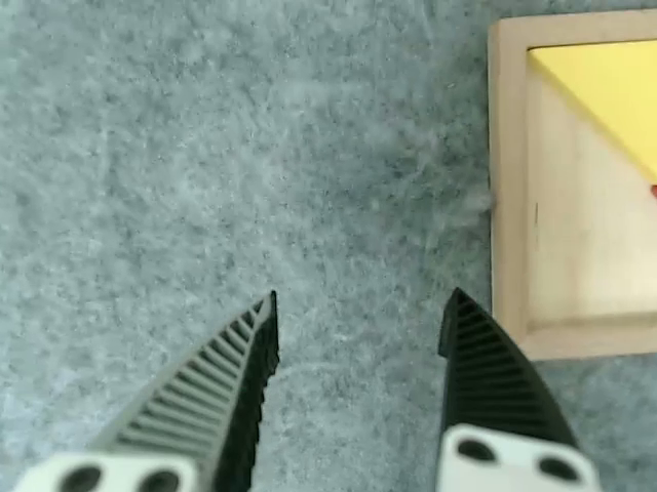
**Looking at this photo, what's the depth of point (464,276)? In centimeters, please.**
17.8 cm

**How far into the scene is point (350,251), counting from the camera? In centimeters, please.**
17.5 cm

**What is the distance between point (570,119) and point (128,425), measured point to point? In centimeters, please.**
16.8 cm

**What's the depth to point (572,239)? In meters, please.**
0.174 m

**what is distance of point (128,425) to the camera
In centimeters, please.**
8.3 cm

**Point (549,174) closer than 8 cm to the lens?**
no

